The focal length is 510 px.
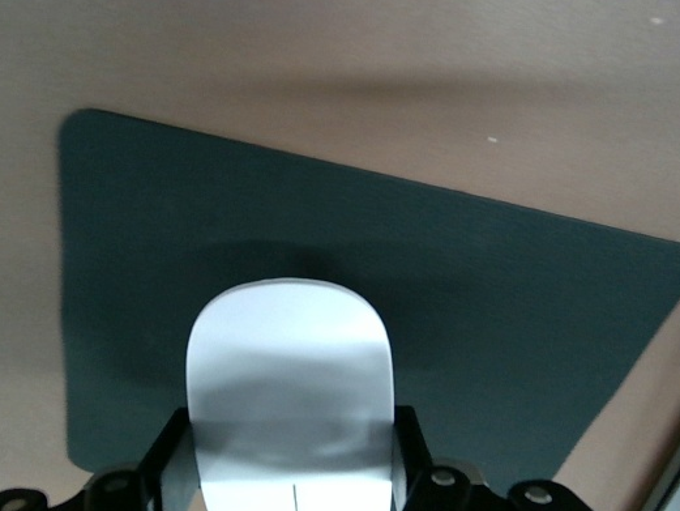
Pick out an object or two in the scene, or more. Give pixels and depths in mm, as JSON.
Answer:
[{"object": "mouse", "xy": [291, 409], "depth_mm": 146}]

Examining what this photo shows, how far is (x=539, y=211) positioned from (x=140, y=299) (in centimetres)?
13.5

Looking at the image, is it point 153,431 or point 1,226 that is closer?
point 1,226

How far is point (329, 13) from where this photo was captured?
12.8 centimetres

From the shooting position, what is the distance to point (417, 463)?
0.125 metres

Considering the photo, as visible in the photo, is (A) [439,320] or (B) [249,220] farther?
(A) [439,320]

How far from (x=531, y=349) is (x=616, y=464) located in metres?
0.082

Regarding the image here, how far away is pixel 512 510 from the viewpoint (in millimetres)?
107

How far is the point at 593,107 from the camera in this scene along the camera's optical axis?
143 mm

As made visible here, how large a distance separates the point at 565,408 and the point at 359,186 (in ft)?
0.418

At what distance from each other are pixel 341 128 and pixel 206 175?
43mm

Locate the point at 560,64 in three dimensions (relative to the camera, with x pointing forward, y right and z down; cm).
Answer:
(13.6, 6.0, -5.2)

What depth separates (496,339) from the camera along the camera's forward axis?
18.5 cm

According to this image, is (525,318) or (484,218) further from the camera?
(525,318)

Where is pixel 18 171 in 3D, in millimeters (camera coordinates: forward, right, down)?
(148, -97, -25)

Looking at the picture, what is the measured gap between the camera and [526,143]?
0.148 meters

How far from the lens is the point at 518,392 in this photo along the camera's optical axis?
19.9 cm

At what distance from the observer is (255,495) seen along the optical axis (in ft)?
0.519
